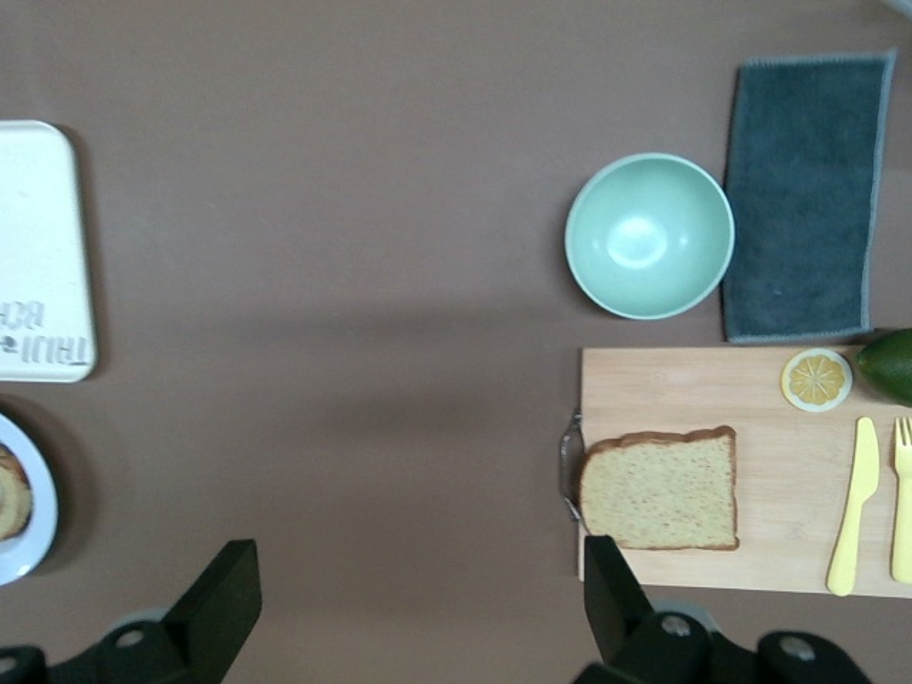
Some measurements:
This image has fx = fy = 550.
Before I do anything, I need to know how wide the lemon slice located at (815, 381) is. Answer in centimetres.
5.9 cm or so.
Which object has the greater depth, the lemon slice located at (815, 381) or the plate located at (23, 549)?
The plate.
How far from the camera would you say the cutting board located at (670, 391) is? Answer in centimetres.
It's roughly 51.1 cm from the lens.
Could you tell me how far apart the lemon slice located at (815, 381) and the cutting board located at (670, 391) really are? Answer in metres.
They're about 0.125 m apart.
